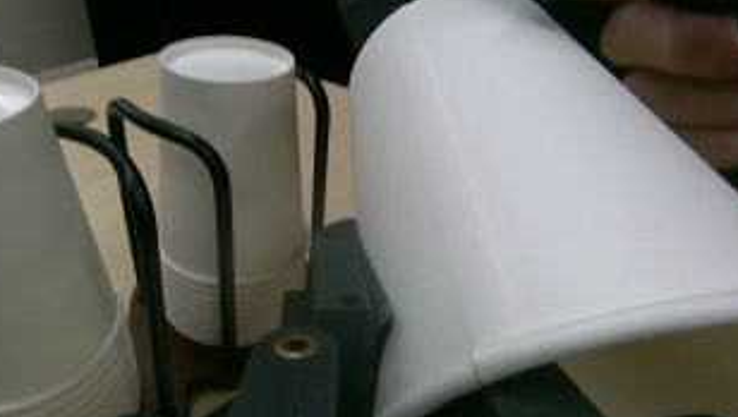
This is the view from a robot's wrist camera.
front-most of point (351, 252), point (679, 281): Point (679, 281)
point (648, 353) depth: 12.2 centimetres
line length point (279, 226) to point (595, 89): 16.2 centimetres
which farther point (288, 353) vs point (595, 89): Point (595, 89)
